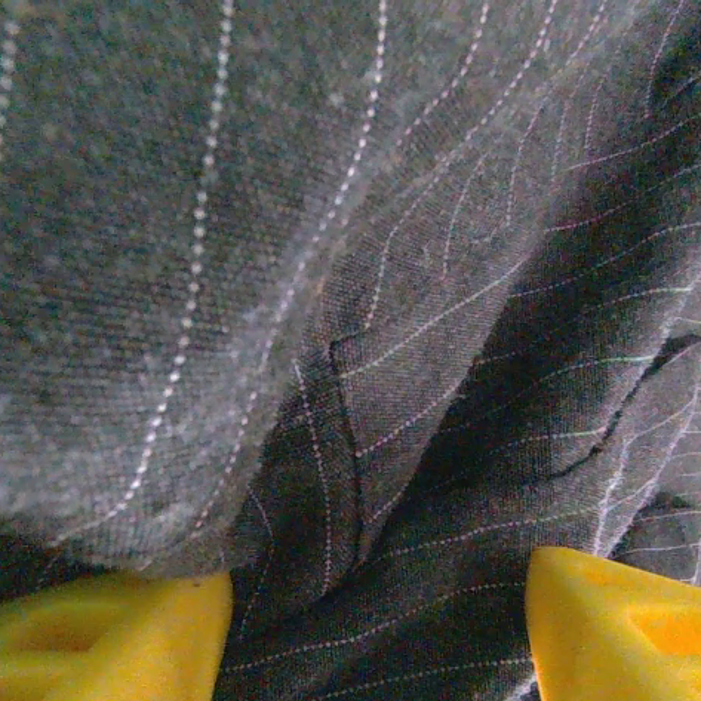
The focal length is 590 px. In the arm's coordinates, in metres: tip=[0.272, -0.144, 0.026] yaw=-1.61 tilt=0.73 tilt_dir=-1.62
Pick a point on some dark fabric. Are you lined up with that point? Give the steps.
Dark fabric: pixel (343, 304)
Spot straight below the gripper: (365, 566)
Offset right in the picture ≈ 0.003 m
Offset up in the picture ≈ 0.042 m
Picture right, in the arm's axes = (cos(yaw), sin(yaw)) = (cos(-1.61), sin(-1.61)) = (-0.039, -0.999)
Picture up, in the arm's axes = (-sin(yaw), cos(yaw)) = (0.999, -0.039)
Move = offset right × picture right + offset up × picture up = 0.003 × (-0.039, -0.999) + 0.042 × (0.999, -0.039) = (0.042, -0.005) m
Target = tip + move = (0.272, -0.144) + (0.042, -0.005) = (0.314, -0.149) m
Distance to move = √(0.042² + (-0.005)²) = 0.042 m
Lined up (within 0.02 m)? 0.042 ≥ 0.02, so no
